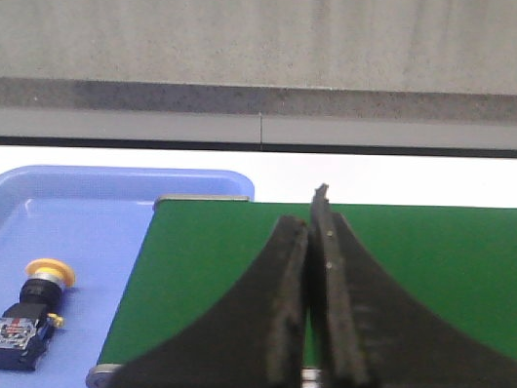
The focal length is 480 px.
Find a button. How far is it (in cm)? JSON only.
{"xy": [34, 312], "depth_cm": 35.8}
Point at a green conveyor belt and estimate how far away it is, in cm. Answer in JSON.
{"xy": [464, 264], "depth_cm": 36.7}
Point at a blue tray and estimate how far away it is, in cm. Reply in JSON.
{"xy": [104, 216], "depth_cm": 48.1}
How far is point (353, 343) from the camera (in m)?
0.064
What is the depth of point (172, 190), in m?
0.501
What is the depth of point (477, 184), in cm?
56.1
